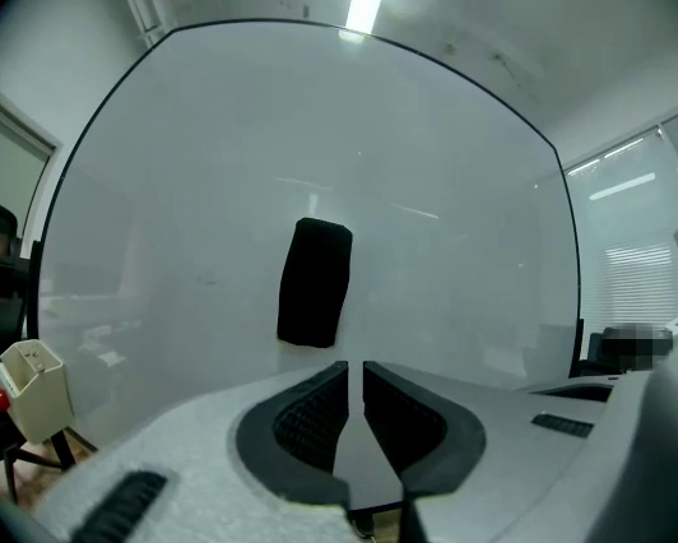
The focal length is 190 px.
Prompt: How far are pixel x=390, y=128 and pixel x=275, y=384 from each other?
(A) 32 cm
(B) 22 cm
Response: A

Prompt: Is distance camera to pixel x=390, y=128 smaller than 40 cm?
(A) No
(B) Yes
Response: B

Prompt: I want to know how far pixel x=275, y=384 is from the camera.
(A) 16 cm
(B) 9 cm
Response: A

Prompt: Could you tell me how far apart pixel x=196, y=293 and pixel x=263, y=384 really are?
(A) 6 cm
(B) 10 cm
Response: B

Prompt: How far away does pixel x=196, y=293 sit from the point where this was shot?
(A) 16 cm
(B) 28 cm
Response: A

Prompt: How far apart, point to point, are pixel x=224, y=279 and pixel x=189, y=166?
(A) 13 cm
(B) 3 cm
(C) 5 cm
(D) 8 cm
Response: A

